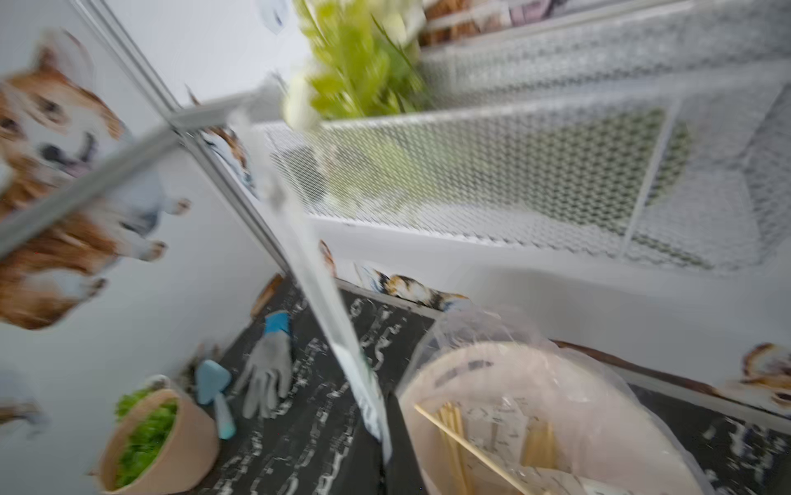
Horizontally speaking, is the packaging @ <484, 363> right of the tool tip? Yes.
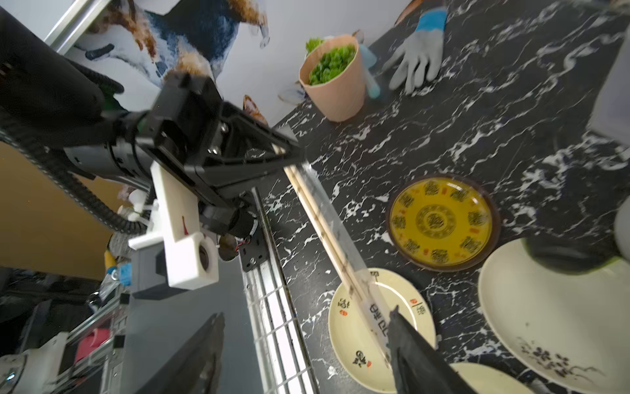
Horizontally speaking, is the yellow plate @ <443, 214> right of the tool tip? Yes.
